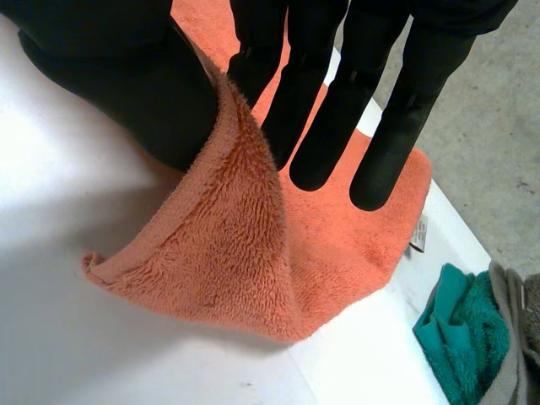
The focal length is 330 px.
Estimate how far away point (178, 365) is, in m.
0.14
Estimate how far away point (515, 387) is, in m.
0.23
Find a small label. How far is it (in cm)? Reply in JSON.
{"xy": [417, 245], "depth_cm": 36.1}
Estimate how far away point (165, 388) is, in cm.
12.9
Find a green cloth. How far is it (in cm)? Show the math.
Pixel: (460, 331)
Opposite edges: (423, 347), (502, 320)
Apparent span = sqrt((502 - 423)^2 + (347 - 320)^2) = 83 px
Real span: about 6.1 cm
Depth = focal length * real span / apparent span = 330 * 6.1 / 83 = 24.3 cm
